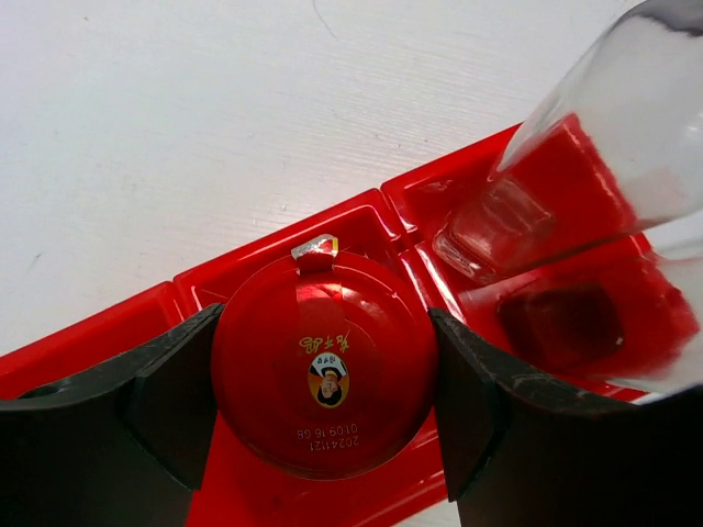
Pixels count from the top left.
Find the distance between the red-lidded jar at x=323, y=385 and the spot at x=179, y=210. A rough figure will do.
Roughly 23 centimeters
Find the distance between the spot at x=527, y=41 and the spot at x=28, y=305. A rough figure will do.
Roughly 42 centimeters
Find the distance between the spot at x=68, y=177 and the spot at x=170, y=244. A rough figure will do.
Roughly 9 centimeters
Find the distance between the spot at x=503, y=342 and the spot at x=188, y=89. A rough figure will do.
Roughly 29 centimeters
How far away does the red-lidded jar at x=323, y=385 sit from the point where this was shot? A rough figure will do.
Roughly 12 centimeters
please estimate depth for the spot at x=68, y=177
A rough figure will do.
Roughly 31 centimeters
